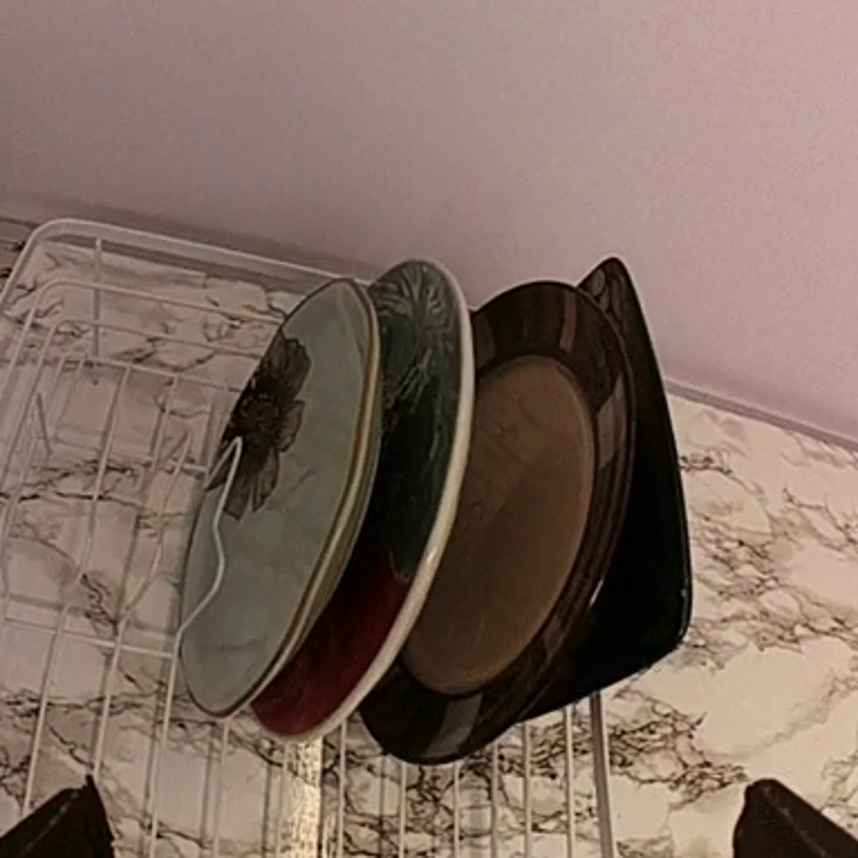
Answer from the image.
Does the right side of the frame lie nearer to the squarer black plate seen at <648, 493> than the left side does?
yes
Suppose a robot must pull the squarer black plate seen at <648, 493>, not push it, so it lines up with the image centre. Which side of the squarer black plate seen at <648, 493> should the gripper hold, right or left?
left
